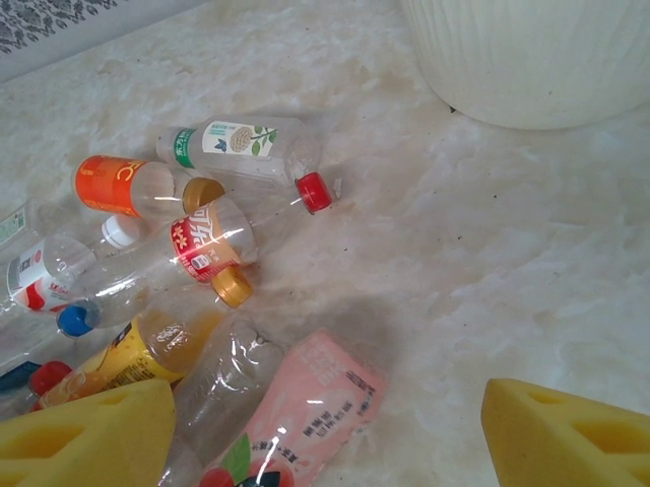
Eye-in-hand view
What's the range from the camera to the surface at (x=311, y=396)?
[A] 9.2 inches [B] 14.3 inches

[A]

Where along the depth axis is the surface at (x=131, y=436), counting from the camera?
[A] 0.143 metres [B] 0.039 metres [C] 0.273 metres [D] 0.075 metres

[D]

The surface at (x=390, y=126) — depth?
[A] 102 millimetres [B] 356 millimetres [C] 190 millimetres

[B]

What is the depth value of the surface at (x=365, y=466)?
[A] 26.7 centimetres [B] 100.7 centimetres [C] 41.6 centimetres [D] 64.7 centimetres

[A]

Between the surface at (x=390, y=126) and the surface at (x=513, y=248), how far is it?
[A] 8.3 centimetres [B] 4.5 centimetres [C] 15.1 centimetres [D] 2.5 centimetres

[C]

